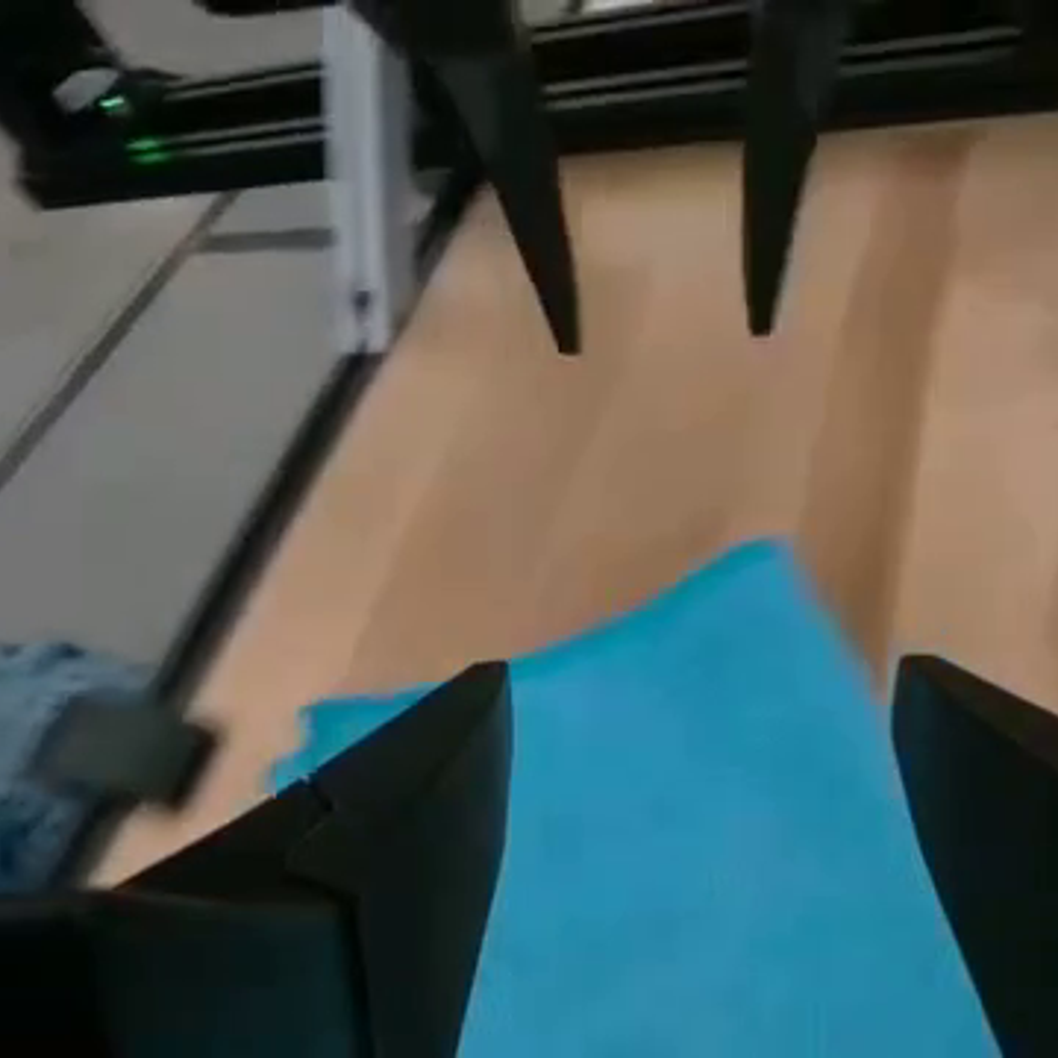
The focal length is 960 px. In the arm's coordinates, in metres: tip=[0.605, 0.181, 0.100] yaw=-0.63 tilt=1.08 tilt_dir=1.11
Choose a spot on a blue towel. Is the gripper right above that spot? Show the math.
Blue towel: pixel (718, 921)
Spot straight below the gripper: (820, 944)
Offset right in the picture ≈ -0.018 m
Offset up in the picture ≈ 0.006 m
Picture right, in the arm's axes = (cos(yaw), sin(yaw)) = (cos(-0.63), sin(-0.63)) = (0.808, -0.589)
Picture up, in the arm's axes = (-sin(yaw), cos(yaw)) = (0.589, 0.808)
Move = offset right · picture right + offset up · picture up = -0.018 · (0.808, -0.589) + 0.006 · (0.589, 0.808) = (-0.011, 0.015) m
New position = tip + move = (0.605, 0.181) + (-0.011, 0.015) = (0.594, 0.196) m
Length of the move = √((-0.011)² + 0.015²) = 0.019 m
Lined up (within 0.02 m)? 0.019 < 0.02, so yes
